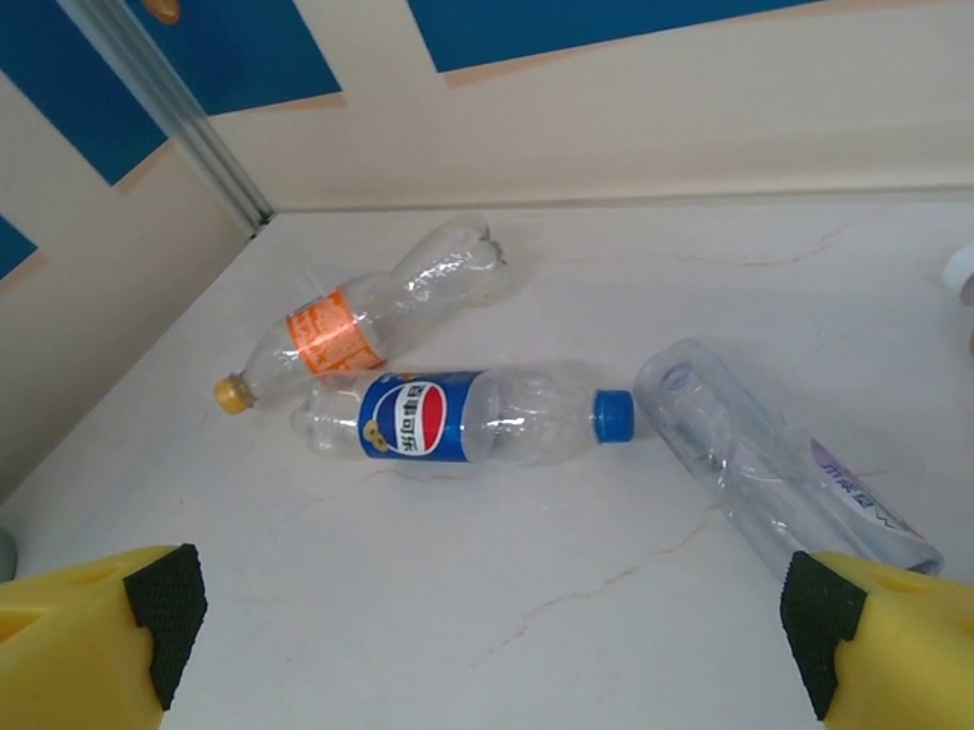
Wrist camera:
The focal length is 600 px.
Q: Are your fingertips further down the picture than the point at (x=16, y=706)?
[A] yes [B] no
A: [B]
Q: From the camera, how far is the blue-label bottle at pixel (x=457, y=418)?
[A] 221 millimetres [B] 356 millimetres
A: [B]
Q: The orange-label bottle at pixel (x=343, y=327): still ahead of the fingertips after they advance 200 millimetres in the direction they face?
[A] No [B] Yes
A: [B]
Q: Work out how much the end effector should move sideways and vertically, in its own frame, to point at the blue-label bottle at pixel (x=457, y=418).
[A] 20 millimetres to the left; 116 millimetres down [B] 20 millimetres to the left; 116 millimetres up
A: [A]
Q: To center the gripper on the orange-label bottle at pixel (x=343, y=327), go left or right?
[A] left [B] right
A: [A]
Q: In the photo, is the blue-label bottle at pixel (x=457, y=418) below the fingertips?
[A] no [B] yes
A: [A]
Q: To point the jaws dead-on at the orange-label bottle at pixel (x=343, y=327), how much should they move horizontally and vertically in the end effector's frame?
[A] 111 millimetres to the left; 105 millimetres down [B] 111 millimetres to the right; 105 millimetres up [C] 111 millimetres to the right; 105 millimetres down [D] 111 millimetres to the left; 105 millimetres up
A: [A]
